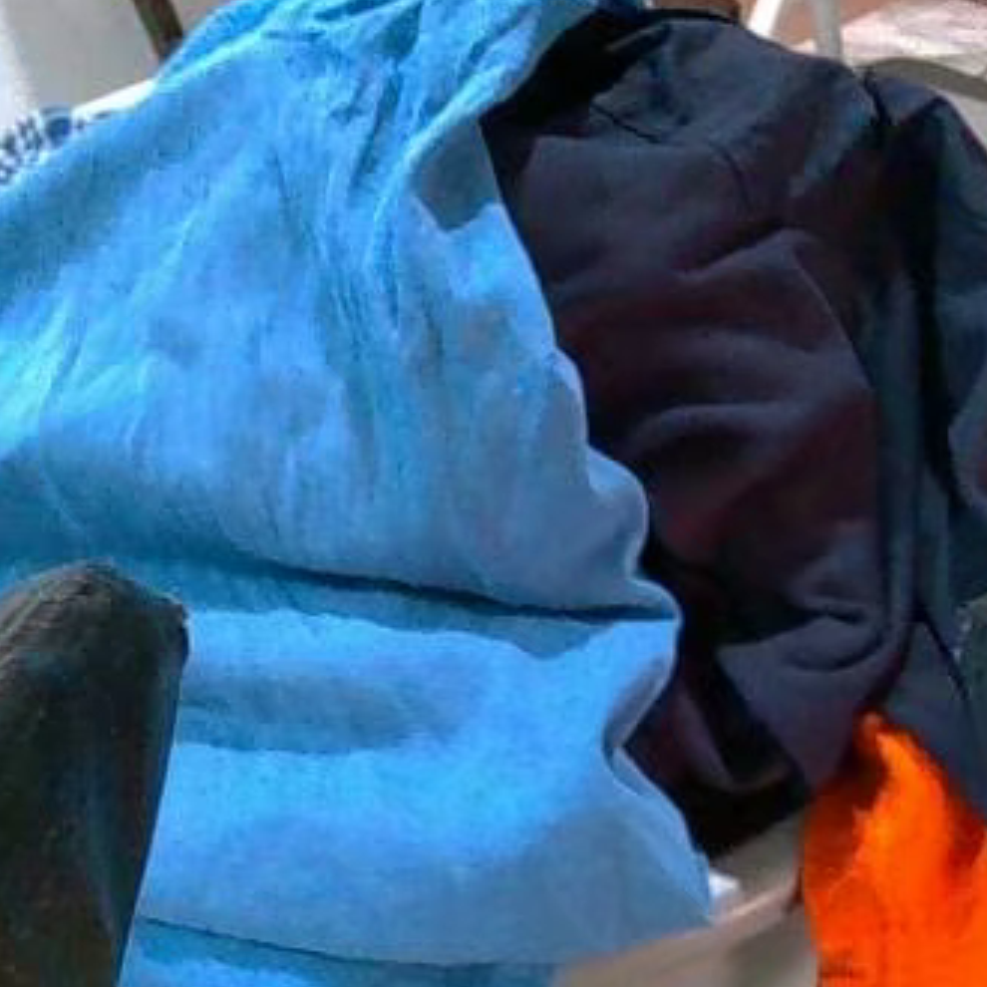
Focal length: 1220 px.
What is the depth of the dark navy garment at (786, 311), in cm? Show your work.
Actual span ≈ 14.5 cm
Endpoints: (718, 20), (880, 704)
Apparent span = √((880 - 718)² + (704 - 20)²) = 703 px
Depth = focal length · actual span / apparent span = 1220 · 14.5 / 703 = 25.2 cm
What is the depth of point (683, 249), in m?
0.23
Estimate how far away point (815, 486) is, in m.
0.23
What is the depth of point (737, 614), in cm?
23.5
